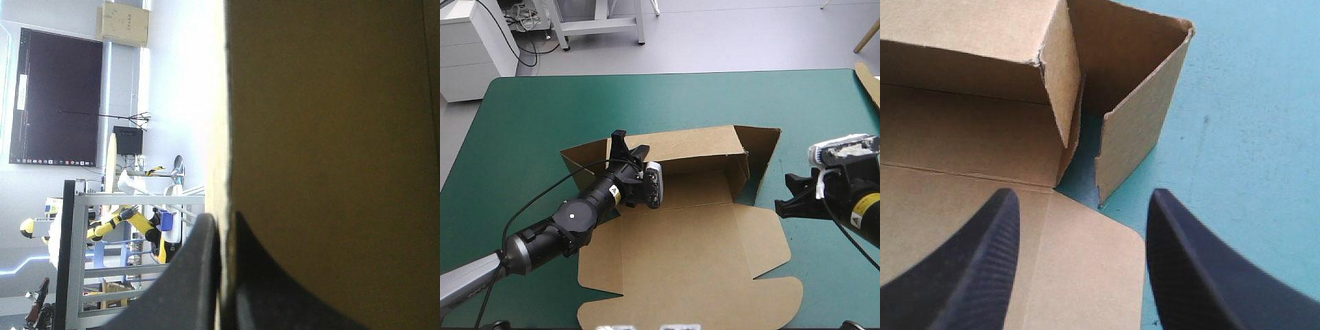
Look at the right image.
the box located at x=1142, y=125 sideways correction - right by 2.2 inches
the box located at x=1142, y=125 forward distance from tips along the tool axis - 8.8 inches
